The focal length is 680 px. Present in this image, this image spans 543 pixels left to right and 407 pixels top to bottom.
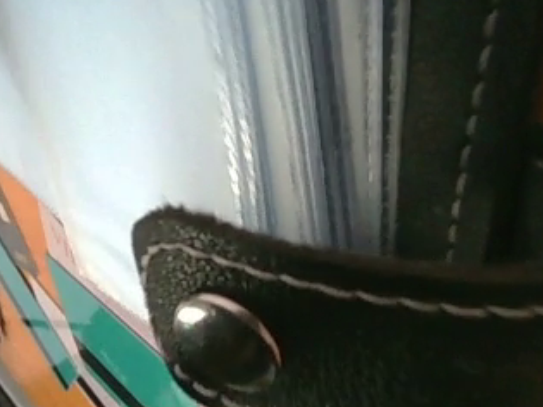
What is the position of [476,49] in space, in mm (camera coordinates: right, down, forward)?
(18, -14, 63)

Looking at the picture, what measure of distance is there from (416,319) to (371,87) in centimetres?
3.1

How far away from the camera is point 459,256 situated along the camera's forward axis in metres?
0.075

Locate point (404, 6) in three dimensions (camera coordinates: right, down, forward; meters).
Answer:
(0.013, -0.019, 0.067)

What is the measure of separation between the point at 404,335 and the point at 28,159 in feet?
0.501

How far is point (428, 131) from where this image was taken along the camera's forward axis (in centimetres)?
7.1

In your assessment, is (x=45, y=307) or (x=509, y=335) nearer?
(x=509, y=335)

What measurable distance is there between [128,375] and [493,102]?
0.165m

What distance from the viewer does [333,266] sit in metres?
0.052

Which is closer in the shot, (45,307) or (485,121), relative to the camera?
(485,121)

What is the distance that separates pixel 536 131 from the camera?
0.063 metres

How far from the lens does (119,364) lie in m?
0.207

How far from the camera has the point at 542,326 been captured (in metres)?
0.051

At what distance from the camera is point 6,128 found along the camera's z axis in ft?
0.612

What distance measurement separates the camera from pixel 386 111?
0.243 feet

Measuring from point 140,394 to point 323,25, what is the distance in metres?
0.156

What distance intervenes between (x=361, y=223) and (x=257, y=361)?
0.102 ft

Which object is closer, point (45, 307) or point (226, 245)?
point (226, 245)

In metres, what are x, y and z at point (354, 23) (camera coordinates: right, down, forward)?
(0.008, -0.019, 0.072)

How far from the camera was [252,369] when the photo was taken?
6.0cm
